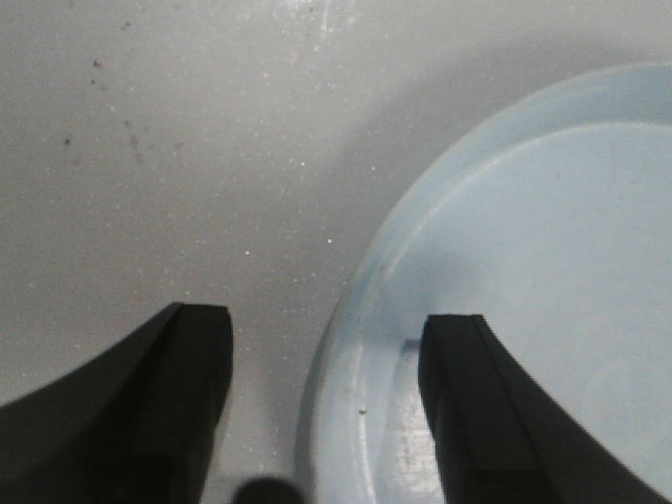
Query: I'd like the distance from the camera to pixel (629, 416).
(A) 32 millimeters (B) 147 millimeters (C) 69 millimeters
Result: B
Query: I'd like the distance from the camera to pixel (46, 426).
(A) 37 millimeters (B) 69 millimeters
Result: B
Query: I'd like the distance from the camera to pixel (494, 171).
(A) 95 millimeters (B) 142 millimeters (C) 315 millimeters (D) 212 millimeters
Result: B
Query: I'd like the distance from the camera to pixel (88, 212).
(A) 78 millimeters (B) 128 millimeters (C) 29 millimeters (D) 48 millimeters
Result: B
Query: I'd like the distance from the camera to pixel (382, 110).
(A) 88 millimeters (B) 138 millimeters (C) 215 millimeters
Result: B
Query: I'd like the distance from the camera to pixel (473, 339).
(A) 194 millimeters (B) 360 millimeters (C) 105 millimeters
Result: C
